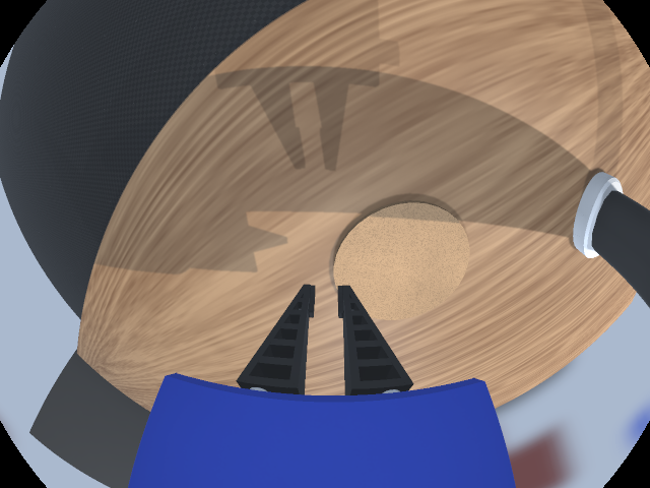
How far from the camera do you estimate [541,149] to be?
103 mm

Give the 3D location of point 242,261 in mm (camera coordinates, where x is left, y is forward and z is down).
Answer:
(61, 163, 13)

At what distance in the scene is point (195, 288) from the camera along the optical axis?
181mm

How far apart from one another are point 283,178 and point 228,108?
5.6cm

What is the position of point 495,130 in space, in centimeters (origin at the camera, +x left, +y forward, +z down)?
(-10.7, 10.4, -7.1)

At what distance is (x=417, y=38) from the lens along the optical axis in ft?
0.27

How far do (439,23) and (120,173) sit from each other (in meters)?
1.59

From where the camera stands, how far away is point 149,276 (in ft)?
0.59

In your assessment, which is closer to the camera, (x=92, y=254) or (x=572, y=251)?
(x=572, y=251)

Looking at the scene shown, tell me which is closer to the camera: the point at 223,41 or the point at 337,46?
the point at 337,46

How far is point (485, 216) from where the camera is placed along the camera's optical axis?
5.26 inches

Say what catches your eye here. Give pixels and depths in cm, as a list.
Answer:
- coaster [402,259]: 15.0 cm

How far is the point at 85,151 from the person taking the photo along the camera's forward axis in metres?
0.86

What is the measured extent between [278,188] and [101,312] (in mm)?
384

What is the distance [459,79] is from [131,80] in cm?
147.2

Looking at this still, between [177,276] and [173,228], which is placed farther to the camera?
[177,276]

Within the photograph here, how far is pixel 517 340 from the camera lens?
20.9 centimetres

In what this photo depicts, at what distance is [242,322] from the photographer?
198 mm
